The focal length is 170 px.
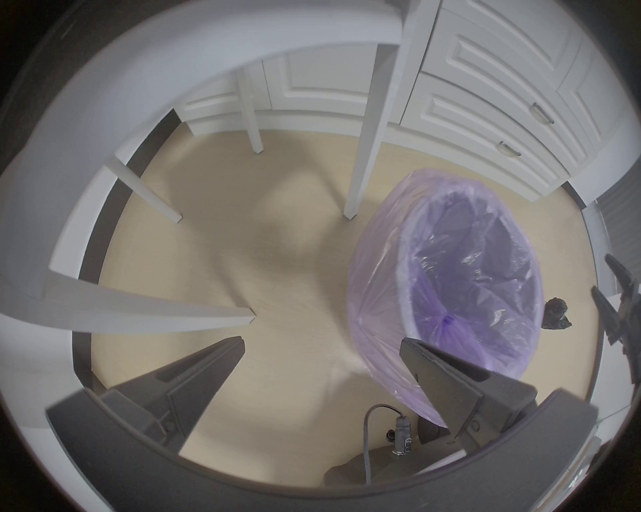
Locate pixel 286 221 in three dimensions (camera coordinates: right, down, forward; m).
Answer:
(-0.082, -0.086, 0.410)

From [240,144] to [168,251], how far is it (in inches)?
16.44

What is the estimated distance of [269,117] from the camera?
466 millimetres

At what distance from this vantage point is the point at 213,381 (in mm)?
62

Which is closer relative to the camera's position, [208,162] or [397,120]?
[397,120]

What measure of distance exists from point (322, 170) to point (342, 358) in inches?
18.78

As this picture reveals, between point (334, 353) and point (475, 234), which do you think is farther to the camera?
point (334, 353)

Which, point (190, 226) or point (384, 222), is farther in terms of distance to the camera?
point (190, 226)

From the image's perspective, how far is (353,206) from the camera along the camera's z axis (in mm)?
359

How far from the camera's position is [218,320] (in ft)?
0.691

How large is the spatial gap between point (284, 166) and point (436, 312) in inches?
19.70

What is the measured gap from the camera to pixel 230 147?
49.7 centimetres

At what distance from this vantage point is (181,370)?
0.160ft

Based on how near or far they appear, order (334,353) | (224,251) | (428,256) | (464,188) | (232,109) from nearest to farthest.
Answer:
(464,188) → (428,256) → (334,353) → (224,251) → (232,109)

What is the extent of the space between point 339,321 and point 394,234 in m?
0.254

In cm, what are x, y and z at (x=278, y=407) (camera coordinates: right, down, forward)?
(-8.8, 32.0, 29.0)

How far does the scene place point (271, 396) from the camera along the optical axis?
11.67 inches

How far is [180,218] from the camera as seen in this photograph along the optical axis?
416 millimetres

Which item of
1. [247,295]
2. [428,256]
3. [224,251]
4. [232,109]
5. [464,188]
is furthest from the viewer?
[232,109]

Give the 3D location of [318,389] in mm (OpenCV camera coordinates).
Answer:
(-3, 272, 303)

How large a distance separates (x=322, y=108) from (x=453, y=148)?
1.482ft

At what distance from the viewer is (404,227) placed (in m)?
0.142

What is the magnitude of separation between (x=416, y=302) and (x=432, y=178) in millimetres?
147
